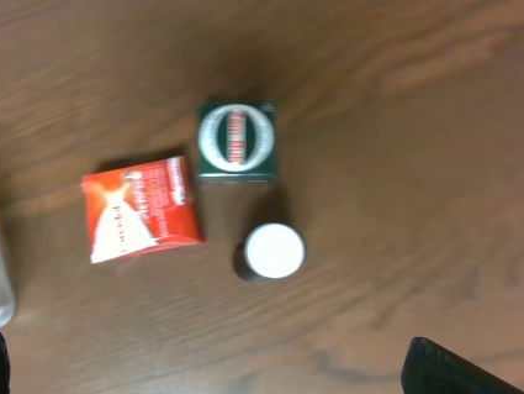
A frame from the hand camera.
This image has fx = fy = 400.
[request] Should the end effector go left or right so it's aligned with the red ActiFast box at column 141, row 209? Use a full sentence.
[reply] To bring the tool in line with the red ActiFast box at column 141, row 209, nudge it left.
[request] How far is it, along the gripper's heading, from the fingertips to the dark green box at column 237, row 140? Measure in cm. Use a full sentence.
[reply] Only counting the approach direction, the dark green box at column 237, row 140 is forward of the fingertip plane by 24.3 centimeters.
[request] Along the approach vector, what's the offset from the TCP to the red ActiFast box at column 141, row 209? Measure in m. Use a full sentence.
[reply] Measured along the approach axis, the fingertips are short of the red ActiFast box at column 141, row 209 by 0.217 meters.
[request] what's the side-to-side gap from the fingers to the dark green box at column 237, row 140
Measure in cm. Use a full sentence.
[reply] The lateral shift required before the jaws line up with the dark green box at column 237, row 140 is 2.4 centimeters to the right.
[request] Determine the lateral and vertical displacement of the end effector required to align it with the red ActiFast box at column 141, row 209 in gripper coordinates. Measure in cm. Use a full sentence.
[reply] The in-plane displacement from the gripper axis to the red ActiFast box at column 141, row 209 amounts to 5.1 centimeters to the left and 5.1 centimeters down.
